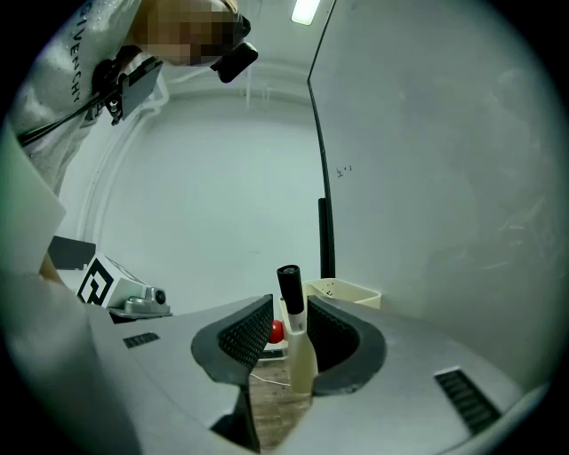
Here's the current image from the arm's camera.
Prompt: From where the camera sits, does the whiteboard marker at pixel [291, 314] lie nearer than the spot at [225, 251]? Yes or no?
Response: yes

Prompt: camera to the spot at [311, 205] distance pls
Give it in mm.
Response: 1535

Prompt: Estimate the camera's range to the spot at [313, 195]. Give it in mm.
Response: 1572

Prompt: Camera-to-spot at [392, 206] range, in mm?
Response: 126

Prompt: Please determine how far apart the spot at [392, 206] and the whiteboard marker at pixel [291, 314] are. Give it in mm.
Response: 153

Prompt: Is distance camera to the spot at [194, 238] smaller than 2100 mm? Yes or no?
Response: yes

